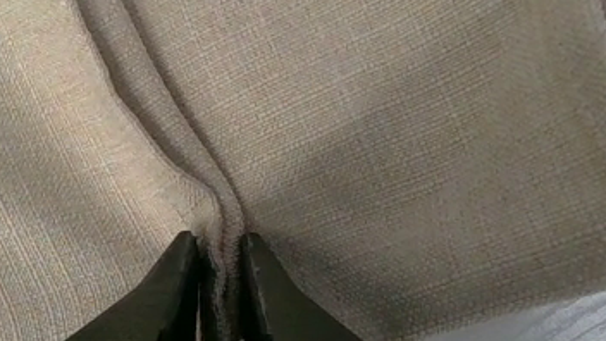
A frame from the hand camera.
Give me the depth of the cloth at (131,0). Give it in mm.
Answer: 151 millimeters
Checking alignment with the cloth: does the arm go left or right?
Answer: Left
